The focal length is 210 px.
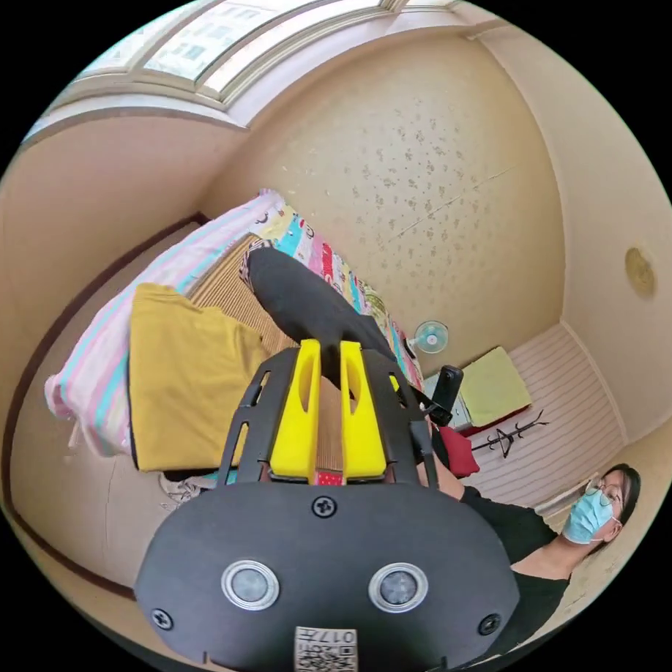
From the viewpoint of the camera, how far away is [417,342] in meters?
2.426

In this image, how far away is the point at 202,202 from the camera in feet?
4.754

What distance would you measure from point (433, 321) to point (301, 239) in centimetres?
169.7

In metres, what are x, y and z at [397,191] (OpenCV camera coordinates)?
(0.545, -1.286, 1.539)

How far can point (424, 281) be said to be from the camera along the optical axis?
215.2 centimetres

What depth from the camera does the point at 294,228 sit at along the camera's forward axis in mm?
1420

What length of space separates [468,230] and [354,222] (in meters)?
1.212

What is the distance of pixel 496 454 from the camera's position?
2213 mm

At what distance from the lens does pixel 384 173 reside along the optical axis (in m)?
1.430

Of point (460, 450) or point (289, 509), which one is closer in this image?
point (289, 509)

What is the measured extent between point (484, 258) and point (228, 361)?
2664 mm

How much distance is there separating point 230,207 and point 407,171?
159.6 centimetres

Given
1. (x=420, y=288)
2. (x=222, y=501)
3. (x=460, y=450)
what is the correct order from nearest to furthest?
1. (x=222, y=501)
2. (x=460, y=450)
3. (x=420, y=288)

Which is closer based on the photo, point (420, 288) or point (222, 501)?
point (222, 501)

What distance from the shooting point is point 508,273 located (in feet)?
6.649

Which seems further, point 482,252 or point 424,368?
point 424,368

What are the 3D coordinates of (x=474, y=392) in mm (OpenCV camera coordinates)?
(2225, 869, 2798)

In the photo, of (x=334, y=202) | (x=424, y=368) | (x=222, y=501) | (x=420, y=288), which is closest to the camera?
(x=222, y=501)

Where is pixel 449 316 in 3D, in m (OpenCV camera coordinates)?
(1.480, -0.266, 2.477)

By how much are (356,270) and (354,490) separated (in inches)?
84.64

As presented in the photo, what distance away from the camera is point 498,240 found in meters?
1.774

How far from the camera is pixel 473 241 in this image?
1821 mm

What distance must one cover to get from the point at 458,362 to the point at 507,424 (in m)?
1.331
